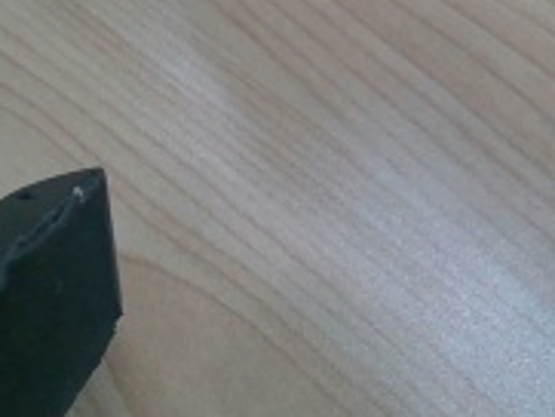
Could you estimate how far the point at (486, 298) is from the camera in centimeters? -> 11.6
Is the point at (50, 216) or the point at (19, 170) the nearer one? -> point at (50, 216)
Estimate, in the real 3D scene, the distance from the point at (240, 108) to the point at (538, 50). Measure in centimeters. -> 6.6
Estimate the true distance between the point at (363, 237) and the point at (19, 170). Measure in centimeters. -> 7.0
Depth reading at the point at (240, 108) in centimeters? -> 14.0
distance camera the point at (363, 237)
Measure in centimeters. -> 12.4
